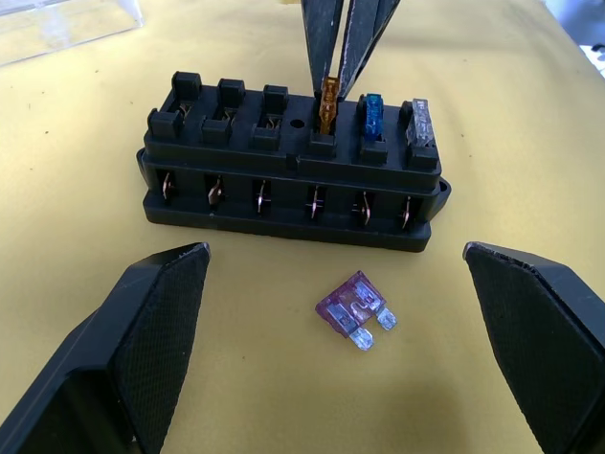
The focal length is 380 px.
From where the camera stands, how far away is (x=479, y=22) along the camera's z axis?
0.230m

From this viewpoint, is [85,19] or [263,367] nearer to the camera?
[263,367]

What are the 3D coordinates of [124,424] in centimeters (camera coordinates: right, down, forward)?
(-2.9, 3.2, 6.1)

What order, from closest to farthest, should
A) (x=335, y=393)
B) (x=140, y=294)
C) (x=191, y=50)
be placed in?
(x=140, y=294) < (x=335, y=393) < (x=191, y=50)

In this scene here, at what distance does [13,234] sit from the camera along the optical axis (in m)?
0.123

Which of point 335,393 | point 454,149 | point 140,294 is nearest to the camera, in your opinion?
point 140,294

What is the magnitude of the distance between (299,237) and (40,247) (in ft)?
0.274

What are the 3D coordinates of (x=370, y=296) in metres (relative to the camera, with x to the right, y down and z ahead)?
(0.020, 0.021, 0.114)

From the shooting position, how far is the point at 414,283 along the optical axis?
0.119 meters

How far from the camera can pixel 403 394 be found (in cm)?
9.8

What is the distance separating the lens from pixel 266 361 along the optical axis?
0.103 m

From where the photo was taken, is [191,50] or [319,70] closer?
[319,70]

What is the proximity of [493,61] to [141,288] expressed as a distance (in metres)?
0.213

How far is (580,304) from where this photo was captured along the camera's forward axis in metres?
0.065

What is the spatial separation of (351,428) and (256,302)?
43 millimetres

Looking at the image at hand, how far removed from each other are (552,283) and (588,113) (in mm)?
155

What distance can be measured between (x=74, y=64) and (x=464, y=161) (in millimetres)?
190

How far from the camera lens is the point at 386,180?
115 millimetres

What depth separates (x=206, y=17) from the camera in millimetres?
220

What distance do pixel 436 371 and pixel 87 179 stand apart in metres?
0.135

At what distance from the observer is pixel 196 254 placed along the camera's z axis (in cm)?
9.8

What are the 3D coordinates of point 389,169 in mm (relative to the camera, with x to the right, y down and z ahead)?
(26, -17, 112)

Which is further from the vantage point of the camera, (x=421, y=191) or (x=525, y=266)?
(x=421, y=191)
